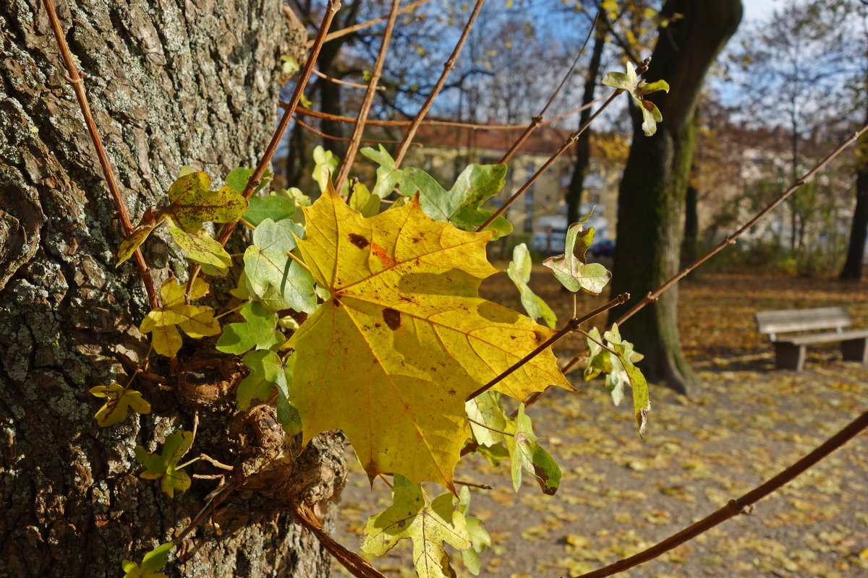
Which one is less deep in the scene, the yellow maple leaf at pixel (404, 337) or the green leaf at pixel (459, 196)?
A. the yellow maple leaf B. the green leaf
A. the yellow maple leaf
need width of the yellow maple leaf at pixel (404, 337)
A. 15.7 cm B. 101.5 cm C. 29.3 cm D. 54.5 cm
A. 15.7 cm
